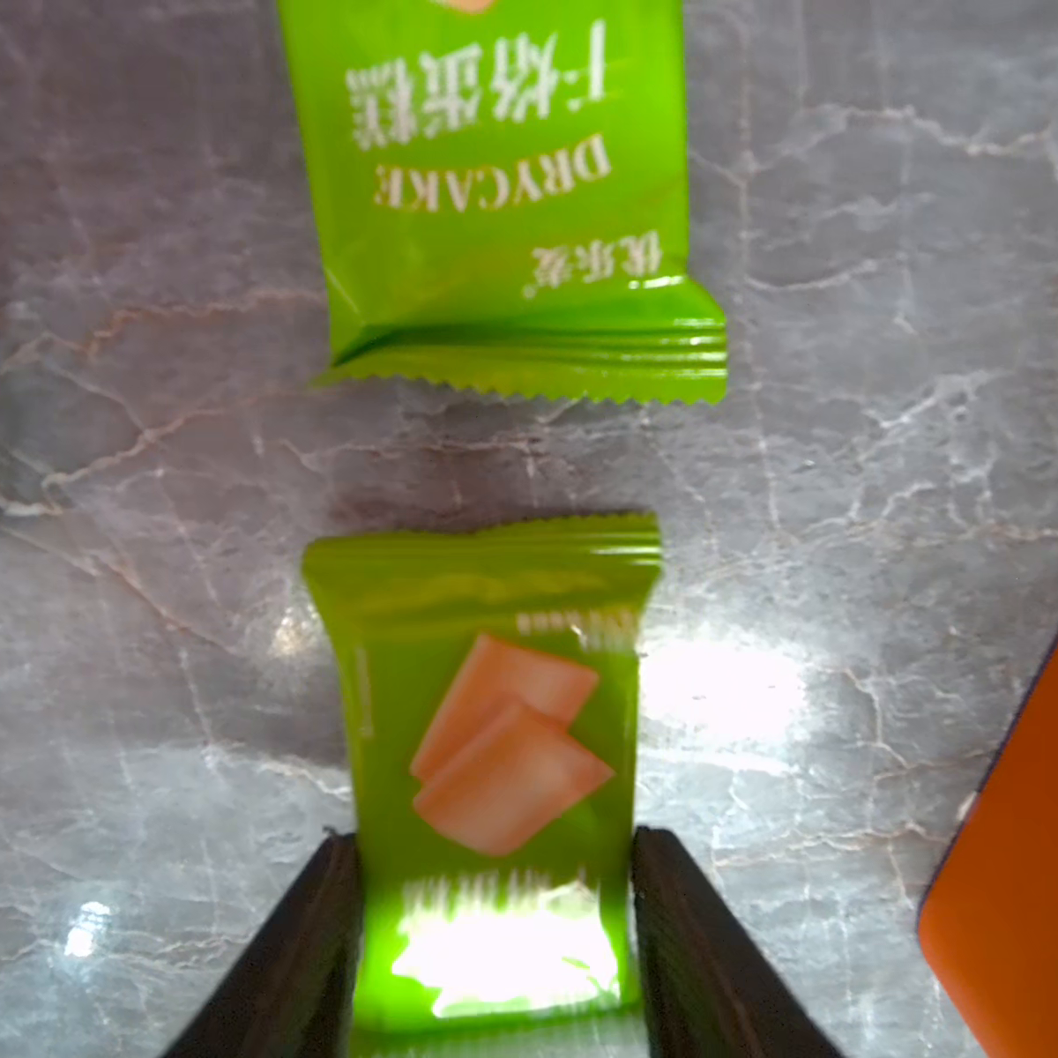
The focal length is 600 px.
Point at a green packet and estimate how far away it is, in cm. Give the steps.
Position in the image: (490, 130)
Edge pixels: (313, 200), (687, 200)
Size in the image = 687 - 313 = 374 px
Physical size ≈ 4.3 cm
Depth = focal length × physical size / size in the image = 600 × 4.3 / 374 = 6.9 cm
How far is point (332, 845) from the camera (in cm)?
8.8
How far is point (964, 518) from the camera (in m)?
0.096
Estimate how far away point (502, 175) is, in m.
0.068
